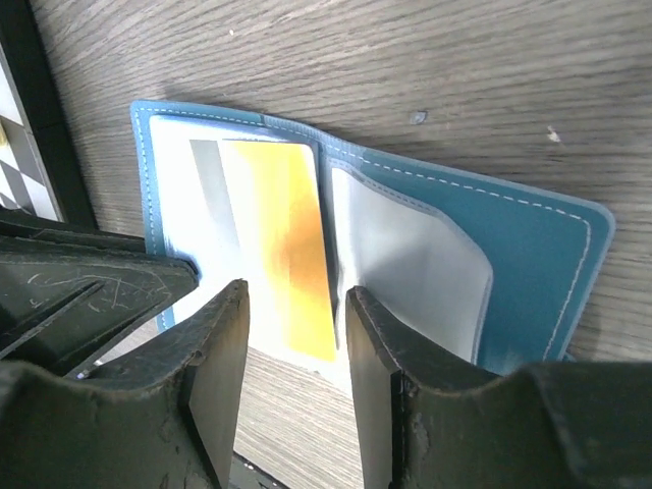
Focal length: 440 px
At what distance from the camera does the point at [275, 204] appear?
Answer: approx. 5.7 inches
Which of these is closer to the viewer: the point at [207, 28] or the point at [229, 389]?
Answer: the point at [229, 389]
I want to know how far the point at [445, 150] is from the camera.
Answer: approx. 4.4 inches
